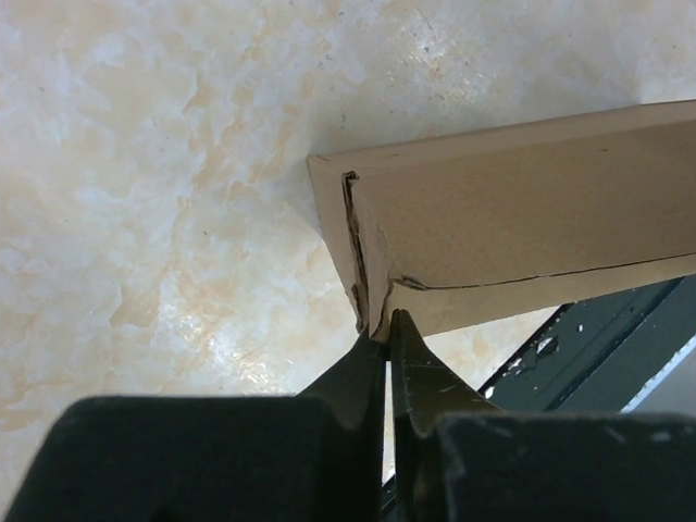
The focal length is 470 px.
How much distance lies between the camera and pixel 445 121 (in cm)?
33.0

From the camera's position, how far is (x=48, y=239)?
12.48 inches

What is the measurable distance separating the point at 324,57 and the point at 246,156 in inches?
3.27

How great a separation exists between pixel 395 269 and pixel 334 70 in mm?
232

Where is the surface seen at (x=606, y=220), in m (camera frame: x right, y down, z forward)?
(0.073, -0.012, 0.127)

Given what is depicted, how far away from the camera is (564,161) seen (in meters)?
0.147

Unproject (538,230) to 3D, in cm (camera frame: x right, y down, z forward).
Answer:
(5.3, -0.9, 12.6)

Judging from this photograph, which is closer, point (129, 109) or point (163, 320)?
point (129, 109)

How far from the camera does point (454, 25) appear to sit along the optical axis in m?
0.315

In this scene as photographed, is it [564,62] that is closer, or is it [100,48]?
[100,48]

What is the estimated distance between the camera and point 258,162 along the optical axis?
12.65 inches

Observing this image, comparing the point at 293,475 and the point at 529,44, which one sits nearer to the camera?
the point at 293,475

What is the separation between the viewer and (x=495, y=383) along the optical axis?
1.265ft

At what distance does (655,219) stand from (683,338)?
0.353 metres

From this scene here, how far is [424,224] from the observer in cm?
13.1

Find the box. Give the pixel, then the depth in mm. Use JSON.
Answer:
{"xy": [597, 208], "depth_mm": 130}

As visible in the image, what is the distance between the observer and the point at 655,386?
0.403 m

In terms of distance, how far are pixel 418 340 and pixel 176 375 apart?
0.920ft
